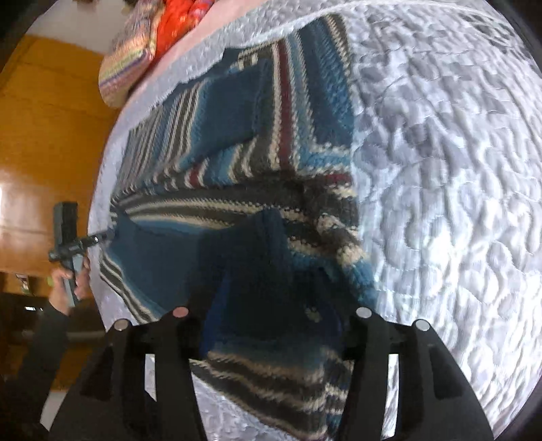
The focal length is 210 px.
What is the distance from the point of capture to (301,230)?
0.140 meters

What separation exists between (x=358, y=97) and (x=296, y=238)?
12.2 cm

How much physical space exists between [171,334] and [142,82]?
36.04 inches

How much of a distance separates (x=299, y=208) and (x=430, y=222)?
90 mm

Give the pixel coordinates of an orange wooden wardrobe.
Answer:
(40, 135)

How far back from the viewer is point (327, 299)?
0.089m

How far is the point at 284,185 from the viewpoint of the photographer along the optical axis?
0.155 meters

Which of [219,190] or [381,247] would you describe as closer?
[381,247]

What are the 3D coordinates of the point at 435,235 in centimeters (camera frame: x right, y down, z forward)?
(10.0, 0.8, 9.9)

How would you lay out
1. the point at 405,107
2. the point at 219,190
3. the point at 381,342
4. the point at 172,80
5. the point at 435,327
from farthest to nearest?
the point at 172,80
the point at 219,190
the point at 405,107
the point at 435,327
the point at 381,342

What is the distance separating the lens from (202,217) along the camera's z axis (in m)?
0.207

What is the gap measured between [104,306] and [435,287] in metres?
0.757

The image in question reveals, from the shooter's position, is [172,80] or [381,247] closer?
[381,247]

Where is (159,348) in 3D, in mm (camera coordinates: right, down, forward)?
(-39, 43, 54)

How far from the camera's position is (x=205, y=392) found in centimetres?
19.0

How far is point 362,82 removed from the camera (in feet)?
0.432

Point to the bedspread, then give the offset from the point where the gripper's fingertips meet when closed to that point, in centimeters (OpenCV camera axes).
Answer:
[440, 169], offset (10.8, -7.1, -3.0)

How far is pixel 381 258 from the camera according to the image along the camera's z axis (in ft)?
0.384

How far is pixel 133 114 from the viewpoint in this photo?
1.618 feet
